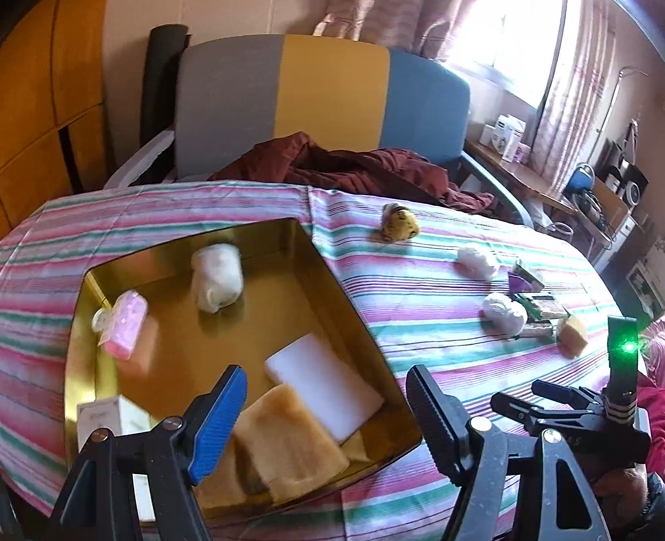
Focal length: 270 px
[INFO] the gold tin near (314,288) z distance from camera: 30.7 centimetres
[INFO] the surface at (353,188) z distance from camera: 57.4 centimetres
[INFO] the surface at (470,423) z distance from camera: 6.7 centimetres
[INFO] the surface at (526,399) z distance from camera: 24.6 centimetres
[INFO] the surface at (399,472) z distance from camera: 18.2 centimetres
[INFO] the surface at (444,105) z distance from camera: 87.1 centimetres
